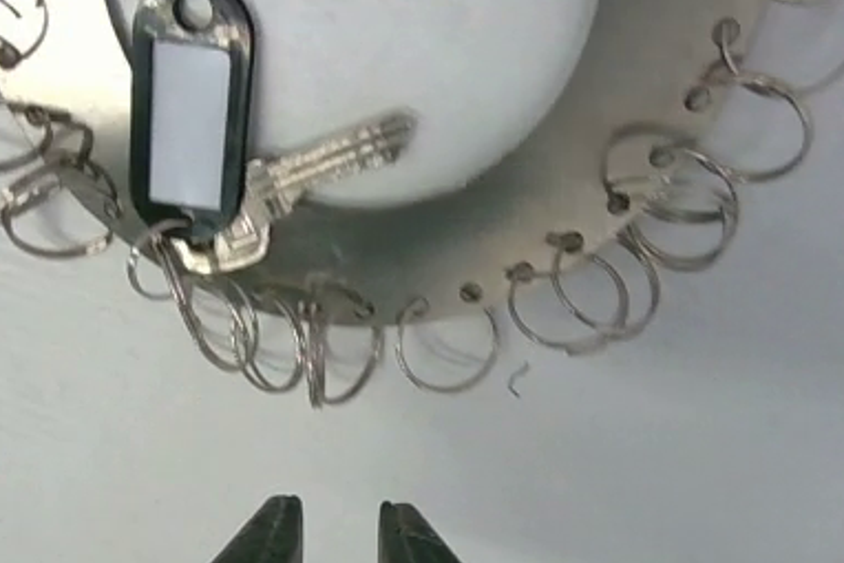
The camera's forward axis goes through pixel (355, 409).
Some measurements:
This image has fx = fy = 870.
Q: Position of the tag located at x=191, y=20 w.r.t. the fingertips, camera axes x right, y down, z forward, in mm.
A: (-26, -88, 6)
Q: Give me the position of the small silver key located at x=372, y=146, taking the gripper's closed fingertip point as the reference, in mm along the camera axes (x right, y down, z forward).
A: (6, -69, 16)
